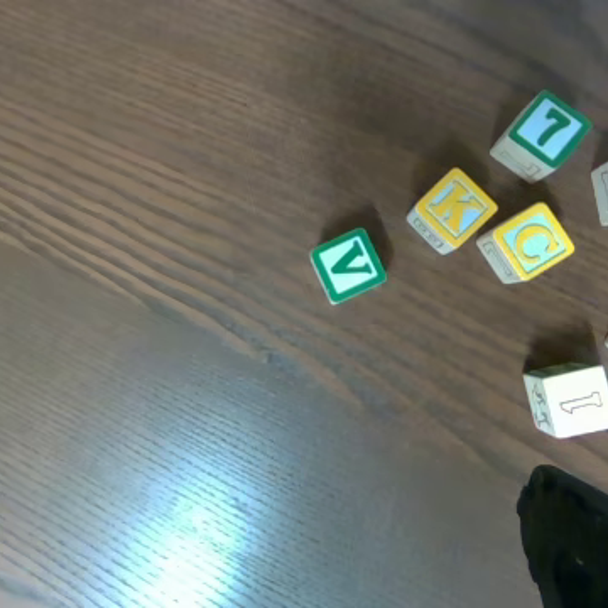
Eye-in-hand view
Query: Hey, the place where the green block seen at (345, 260) is: how would the pale block seen at (571, 399) have to move to get there, in the camera's left/right, up/down and forward/back? [cm] Round it. Count right and down and forward as positive.
Result: [-11, -7, 2]
Query: Across the image, toward the cube seen at (544, 134), which way does the green block seen at (345, 260) need to go? Left or right?
Result: right
Query: Up or down: where is the cube seen at (544, 134) in the image relative to the green block seen at (345, 260)?
Result: up
Query: Is the gripper opening of 6 cm wide enough to fit around the green block seen at (345, 260)? Return a boolean.
Result: true
Query: Is the cube seen at (544, 134) narrow enough relative to a 7 cm gripper opening? Return a boolean.
Result: true
